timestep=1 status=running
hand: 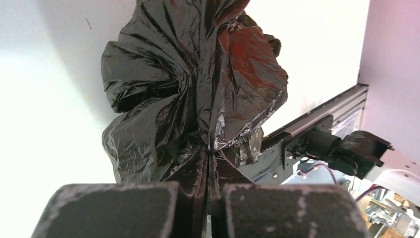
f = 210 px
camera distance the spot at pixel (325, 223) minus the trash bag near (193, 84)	-11 centimetres
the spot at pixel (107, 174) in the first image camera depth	26 centimetres
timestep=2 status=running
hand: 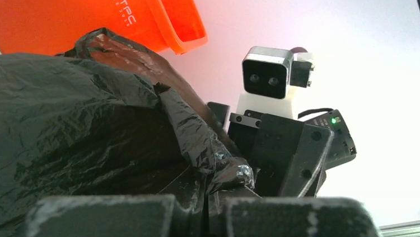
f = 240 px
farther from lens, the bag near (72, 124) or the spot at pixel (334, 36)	the spot at pixel (334, 36)
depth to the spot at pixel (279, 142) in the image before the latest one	45 centimetres
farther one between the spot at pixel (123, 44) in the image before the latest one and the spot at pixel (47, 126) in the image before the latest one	the spot at pixel (47, 126) in the image before the latest one
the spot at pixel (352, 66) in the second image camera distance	70 centimetres
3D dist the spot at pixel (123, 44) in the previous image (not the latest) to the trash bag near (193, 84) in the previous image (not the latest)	7 centimetres
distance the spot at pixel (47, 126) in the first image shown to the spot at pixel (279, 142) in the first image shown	39 centimetres
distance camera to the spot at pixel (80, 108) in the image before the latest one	23 centimetres
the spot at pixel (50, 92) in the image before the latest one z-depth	21 centimetres
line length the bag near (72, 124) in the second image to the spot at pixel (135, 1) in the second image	33 centimetres
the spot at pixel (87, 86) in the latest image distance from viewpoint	17 centimetres
